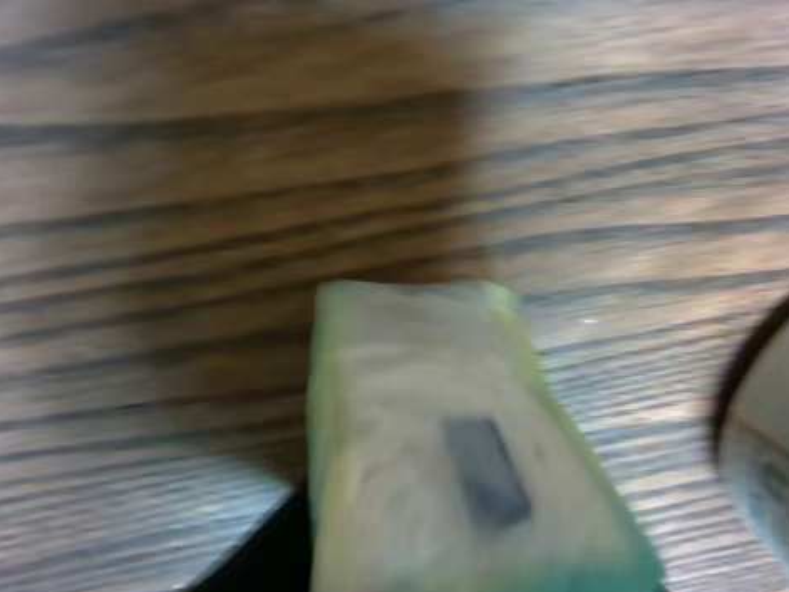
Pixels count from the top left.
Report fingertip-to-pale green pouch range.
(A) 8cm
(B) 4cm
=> B
